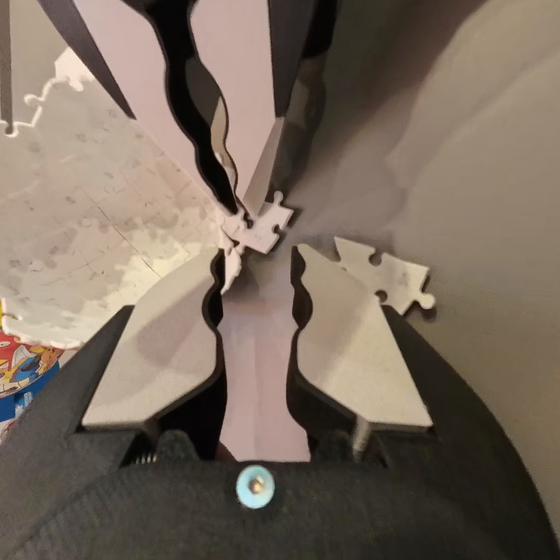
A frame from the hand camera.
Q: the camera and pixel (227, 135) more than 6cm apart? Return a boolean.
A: true
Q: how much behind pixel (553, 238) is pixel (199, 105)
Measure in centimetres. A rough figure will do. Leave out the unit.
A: 3
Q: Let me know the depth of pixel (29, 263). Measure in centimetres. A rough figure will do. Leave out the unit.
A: 15
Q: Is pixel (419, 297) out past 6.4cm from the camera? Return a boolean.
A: true
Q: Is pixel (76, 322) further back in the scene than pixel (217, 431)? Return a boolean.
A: false
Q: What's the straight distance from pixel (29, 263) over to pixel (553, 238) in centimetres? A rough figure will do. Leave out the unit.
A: 22
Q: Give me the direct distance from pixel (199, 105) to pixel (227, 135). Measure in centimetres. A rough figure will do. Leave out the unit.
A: 4
